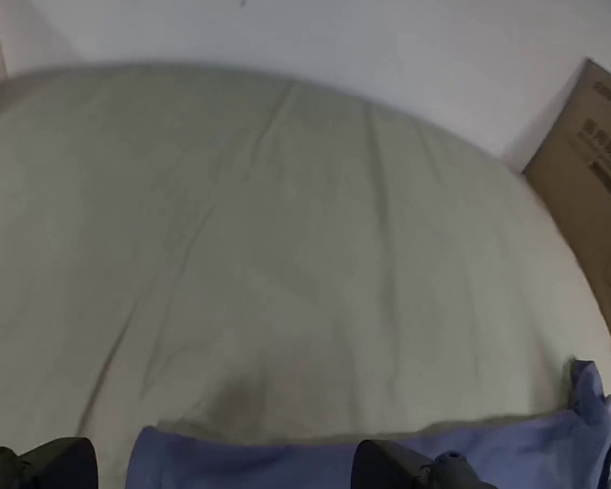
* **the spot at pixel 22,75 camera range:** 17.0 inches.
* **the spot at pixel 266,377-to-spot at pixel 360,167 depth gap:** 8.6 inches.
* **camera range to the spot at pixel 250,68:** 23.6 inches.
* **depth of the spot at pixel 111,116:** 12.9 inches.
